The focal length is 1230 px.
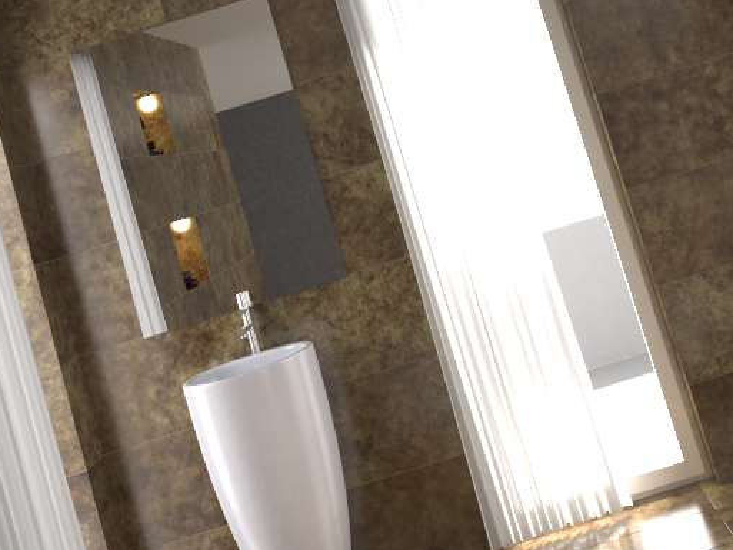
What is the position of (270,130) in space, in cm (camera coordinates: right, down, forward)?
(-35, -52, 454)

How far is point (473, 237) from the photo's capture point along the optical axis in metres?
4.52

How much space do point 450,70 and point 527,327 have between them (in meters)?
0.95

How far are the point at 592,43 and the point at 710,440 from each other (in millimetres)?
1454

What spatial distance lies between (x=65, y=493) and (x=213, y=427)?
49 cm

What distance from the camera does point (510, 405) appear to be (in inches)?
179

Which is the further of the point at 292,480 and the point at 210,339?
the point at 210,339

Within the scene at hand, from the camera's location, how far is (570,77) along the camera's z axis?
454 cm

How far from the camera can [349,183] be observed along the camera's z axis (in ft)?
14.9

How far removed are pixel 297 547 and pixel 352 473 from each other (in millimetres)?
441

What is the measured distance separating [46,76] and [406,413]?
5.90 ft

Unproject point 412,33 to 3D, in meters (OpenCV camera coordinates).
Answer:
(0.16, -0.87, 4.46)

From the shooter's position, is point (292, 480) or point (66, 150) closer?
point (292, 480)

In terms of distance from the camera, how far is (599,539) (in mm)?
4454

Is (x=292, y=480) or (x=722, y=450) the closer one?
(x=292, y=480)

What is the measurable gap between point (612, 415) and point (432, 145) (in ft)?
6.95

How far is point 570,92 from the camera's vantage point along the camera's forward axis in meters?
4.54

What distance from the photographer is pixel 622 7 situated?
4.39 m

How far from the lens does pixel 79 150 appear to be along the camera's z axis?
4608 mm

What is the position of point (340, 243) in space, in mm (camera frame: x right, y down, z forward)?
(-93, -119, 4572)

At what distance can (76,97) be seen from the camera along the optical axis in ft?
15.1
